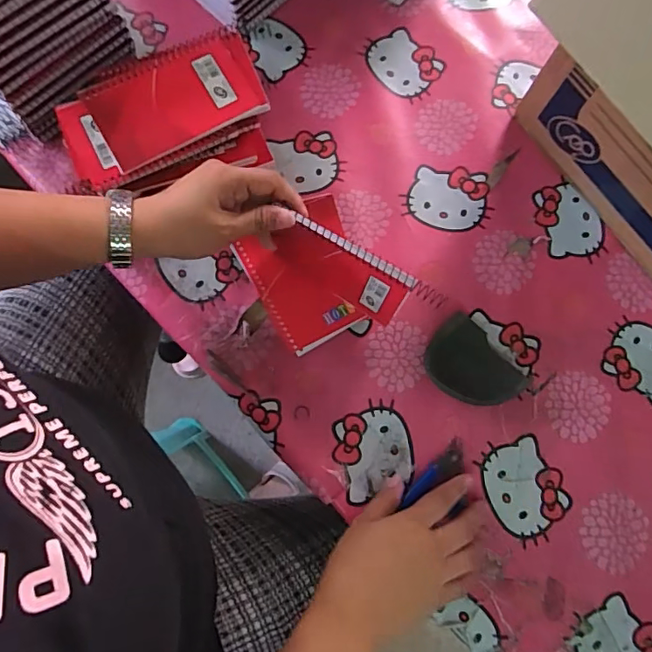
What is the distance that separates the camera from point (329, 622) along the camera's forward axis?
0.350m

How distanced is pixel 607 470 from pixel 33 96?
626 mm

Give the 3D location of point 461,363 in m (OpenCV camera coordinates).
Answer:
(0.124, 0.034, 0.466)

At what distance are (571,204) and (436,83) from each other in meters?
0.197

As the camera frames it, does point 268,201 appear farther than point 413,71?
No

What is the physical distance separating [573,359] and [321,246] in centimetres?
27.5

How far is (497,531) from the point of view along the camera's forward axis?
1.483 feet

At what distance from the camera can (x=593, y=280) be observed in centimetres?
51.6

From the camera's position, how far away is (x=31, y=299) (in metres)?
0.499

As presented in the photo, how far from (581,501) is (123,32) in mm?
612

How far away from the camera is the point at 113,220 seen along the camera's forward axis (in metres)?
0.375

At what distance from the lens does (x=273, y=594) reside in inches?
17.76

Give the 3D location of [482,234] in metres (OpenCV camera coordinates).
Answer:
(0.160, -0.094, 0.520)

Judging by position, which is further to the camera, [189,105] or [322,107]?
[322,107]

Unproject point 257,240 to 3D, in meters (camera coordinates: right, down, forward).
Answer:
(-0.064, -0.080, 0.475)

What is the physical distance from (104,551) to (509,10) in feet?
2.182

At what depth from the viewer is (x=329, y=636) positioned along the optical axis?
13.53 inches

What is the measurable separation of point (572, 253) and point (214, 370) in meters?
0.379

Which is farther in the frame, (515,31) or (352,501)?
(515,31)

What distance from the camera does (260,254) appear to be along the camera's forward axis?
0.479 meters

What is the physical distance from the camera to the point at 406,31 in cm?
57.2

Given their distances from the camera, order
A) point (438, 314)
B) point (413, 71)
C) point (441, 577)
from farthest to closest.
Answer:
point (413, 71) > point (438, 314) > point (441, 577)

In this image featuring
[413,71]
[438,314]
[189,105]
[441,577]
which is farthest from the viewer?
[413,71]
